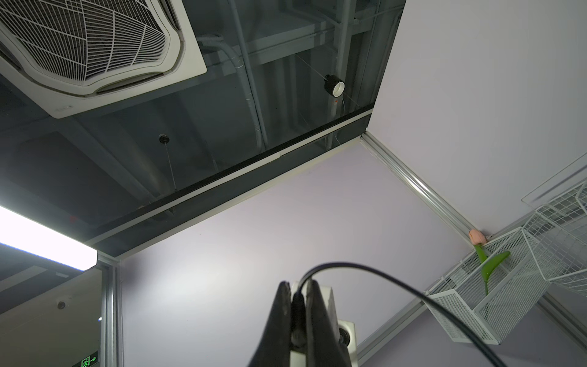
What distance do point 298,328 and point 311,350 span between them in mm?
19

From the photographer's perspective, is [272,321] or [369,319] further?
[369,319]

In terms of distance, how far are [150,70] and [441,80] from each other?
1624 millimetres

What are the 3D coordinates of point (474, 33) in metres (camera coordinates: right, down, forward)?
(0.409, -0.307, 0.471)

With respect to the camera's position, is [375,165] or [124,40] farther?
[124,40]

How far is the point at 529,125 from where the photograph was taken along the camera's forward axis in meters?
0.45

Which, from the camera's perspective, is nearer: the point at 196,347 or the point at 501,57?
the point at 501,57

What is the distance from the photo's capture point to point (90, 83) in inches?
48.67

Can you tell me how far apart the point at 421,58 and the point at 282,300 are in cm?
73.7

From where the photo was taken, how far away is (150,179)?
2419 millimetres

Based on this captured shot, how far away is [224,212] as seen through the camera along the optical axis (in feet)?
2.48

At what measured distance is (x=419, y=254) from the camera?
63.7 cm

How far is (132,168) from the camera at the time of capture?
86.46 inches

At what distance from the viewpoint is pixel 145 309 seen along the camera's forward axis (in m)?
0.59

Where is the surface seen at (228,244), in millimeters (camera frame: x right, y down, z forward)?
(-227, 211, 685)

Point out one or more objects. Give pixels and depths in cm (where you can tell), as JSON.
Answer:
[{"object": "black plug", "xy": [298, 305], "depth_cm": 8.3}, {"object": "cable", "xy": [404, 286]}]

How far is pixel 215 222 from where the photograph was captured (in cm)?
73.3

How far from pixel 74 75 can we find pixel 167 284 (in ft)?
4.38
